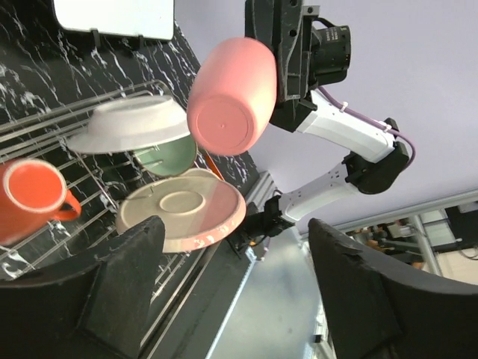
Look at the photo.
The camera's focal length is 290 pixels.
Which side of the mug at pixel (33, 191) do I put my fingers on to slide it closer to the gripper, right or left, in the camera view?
Left
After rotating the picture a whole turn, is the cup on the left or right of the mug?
Right
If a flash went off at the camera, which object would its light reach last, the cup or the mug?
The mug
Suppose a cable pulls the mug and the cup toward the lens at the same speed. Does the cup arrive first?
Yes
